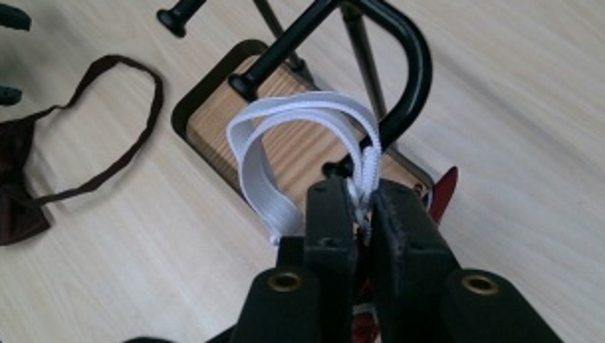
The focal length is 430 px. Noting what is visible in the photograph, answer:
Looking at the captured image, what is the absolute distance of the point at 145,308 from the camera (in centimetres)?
33.5

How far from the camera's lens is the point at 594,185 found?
0.286m

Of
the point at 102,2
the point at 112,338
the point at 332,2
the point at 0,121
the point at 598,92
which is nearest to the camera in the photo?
the point at 332,2

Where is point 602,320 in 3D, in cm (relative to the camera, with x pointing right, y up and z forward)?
(18.9, -9.4, 26.3)

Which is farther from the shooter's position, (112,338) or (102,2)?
(102,2)

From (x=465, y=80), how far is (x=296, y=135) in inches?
5.36

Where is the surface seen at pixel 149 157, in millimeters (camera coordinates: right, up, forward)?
(-130, 12, 373)

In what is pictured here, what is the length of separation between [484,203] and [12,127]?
400mm

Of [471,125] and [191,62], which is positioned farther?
[191,62]

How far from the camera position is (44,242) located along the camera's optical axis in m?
0.374

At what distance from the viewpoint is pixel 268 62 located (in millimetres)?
147

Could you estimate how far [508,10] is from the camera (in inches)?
13.20

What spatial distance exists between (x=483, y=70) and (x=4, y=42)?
0.467 meters

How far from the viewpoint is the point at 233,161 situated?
34.4 cm

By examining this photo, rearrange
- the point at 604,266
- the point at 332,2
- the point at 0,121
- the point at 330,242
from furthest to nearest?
1. the point at 0,121
2. the point at 604,266
3. the point at 332,2
4. the point at 330,242

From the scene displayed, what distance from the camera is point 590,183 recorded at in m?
0.286

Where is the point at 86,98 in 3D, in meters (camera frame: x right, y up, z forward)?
(-0.201, 0.068, 0.408)

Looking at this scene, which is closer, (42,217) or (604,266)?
(604,266)

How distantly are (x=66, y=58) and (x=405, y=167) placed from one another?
0.345 m

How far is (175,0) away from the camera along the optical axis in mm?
415

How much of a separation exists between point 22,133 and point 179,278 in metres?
0.207

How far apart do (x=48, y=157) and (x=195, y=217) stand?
0.533 ft

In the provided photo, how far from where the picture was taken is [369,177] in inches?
3.86
